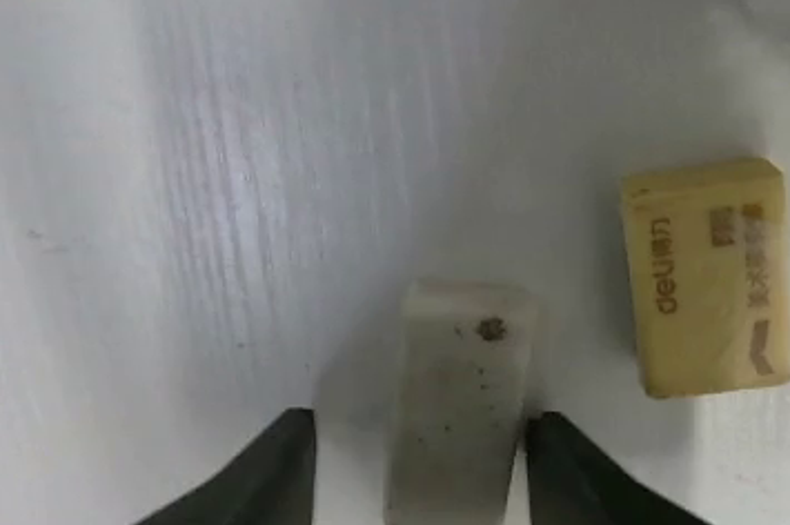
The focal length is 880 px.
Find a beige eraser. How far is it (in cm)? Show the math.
Pixel: (708, 261)
Edge pixels: (699, 167), (725, 390)
Apparent size = sqrt((725 - 699)^2 + (390 - 167)^2) = 225 px
True size ≈ 3.2 cm
Distance = focal length * true size / apparent size = 880 * 3.2 / 225 = 12.5 cm
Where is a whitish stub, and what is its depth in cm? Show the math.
Pixel: (470, 334)
Edge pixels: (394, 431), (516, 442)
Apparent size = sqrt((516 - 394)^2 + (442 - 431)^2) = 122 px
True size ≈ 2.0 cm
Distance = focal length * true size / apparent size = 880 * 2.0 / 122 = 14.4 cm
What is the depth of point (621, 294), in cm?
13.9
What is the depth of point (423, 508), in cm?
14.6
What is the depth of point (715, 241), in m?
0.119
